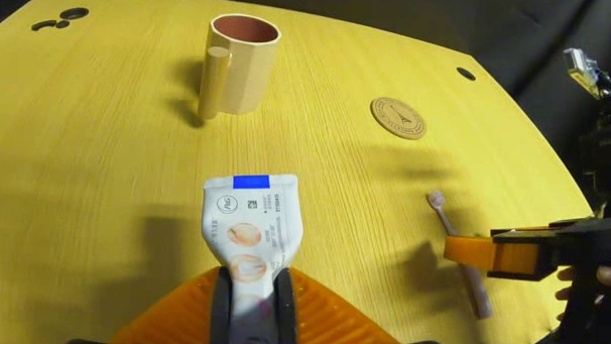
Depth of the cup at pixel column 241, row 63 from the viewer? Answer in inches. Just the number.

11.9

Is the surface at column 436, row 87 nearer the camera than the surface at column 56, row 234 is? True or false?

false

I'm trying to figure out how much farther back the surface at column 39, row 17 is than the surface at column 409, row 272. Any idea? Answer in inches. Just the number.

2.5

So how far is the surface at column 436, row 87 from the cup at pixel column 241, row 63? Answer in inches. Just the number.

16.0

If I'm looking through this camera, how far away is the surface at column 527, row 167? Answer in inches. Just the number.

18.4

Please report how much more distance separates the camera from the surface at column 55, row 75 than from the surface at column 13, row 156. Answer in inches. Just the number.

3.1

